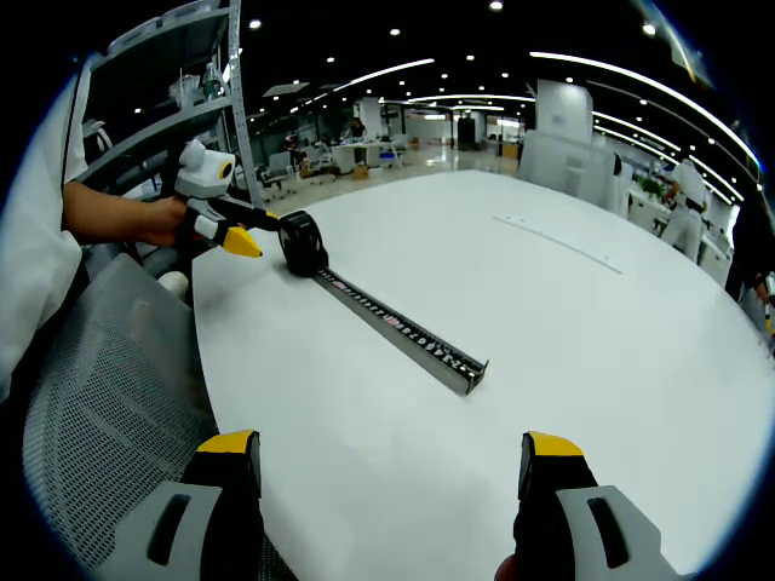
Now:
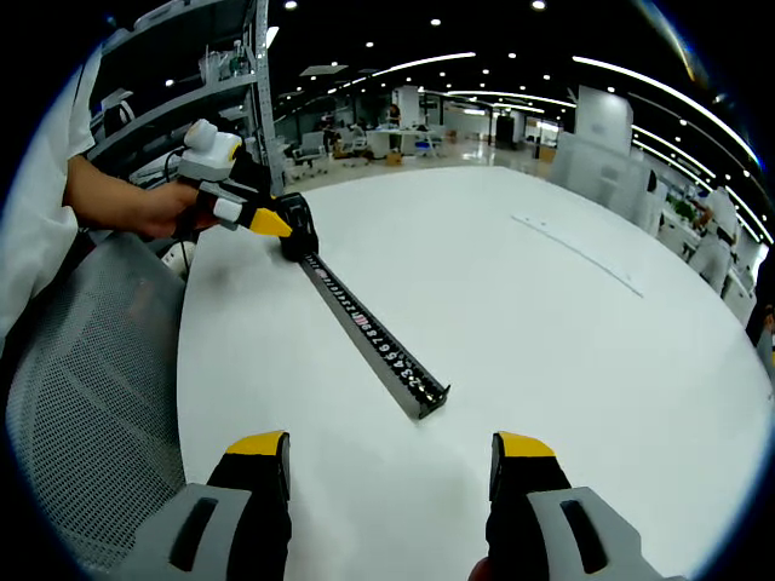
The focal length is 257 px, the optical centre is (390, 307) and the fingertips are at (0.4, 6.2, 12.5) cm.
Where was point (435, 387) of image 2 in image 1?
[475, 366]
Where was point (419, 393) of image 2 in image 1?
[463, 373]
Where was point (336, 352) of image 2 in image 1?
[377, 353]
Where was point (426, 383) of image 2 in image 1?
[466, 363]
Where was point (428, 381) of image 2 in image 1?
[467, 362]
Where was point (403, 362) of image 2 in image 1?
[442, 350]
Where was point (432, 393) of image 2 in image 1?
[473, 370]
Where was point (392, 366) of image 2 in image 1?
[434, 355]
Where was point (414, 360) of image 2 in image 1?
[451, 346]
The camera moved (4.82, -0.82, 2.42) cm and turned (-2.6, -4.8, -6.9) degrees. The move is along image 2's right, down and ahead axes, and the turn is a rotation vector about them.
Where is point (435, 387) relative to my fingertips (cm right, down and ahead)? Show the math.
In image 1: (475, 366)
Lens distortion: small
With the camera's turn undone = (475, 366) rotated by (2.6, 4.8, 6.9) degrees = (491, 367)
Shift in x = 491 - 435 = 56 px
Pixels from centre = 491 - 390 = 101 px
Depth = (focal length * move right - pixels from centre * move ahead) / shift = (257 * 4.82 - 101 * 2.42) / 56 = (1238.74 - 244.42) / 56 = 994.32 / 56 = 17.8 cm
Right of the camera ~ 3.2 cm
Down from the camera ~ 5.8 cm
Offset = (right, down, depth) - fingertips = (3.2, 5.8, 17.8) - (0.4, 6.2, 12.5) = (2.8, -0.4, 5.3) cm
Would the fingertips close on that exact spot? no
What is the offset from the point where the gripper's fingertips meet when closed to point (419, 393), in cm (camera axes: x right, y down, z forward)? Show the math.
In image 1: (463, 373)
Lens distortion: small
With the camera's turn undone = (463, 373) rotated by (2.6, 4.8, 6.9) degrees = (478, 372)
Shift in x = 478 - 419 = 59 px
Pixels from centre = 478 - 390 = 88 px
Depth = (focal length * move right - pixels from centre * move ahead) / shift = (257 * 4.82 - 88 * 2.42) / 59 = (1238.74 - 212.96) / 59 = 1025.78 / 59 = 17.4 cm
Right of the camera ~ 2.0 cm
Down from the camera ~ 6.1 cm
Offset = (right, down, depth) - fingertips = (2.0, 6.1, 17.4) - (0.4, 6.2, 12.5) = (1.6, -0.1, 4.9) cm
Would the fingertips close on that exact spot? no
